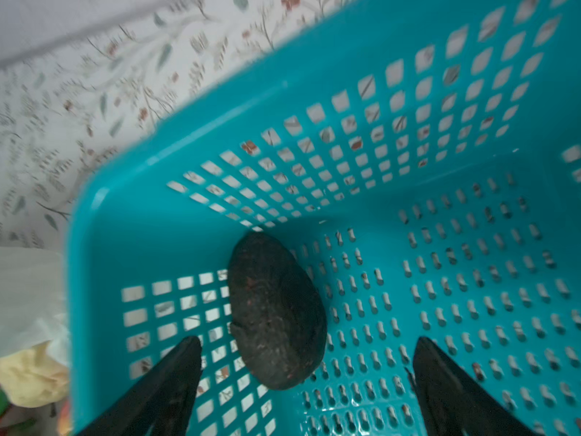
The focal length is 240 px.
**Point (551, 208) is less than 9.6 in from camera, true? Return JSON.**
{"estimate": true}

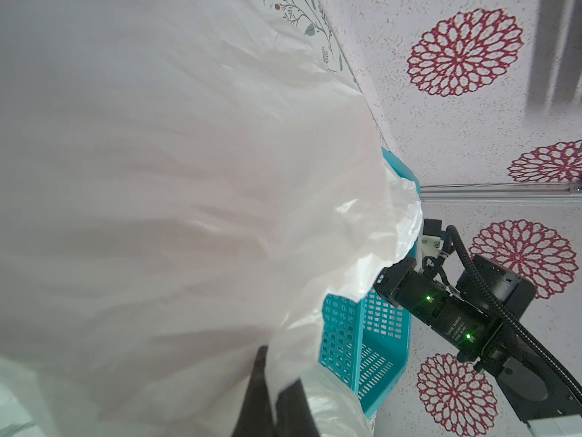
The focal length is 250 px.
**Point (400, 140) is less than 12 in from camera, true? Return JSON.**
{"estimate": false}

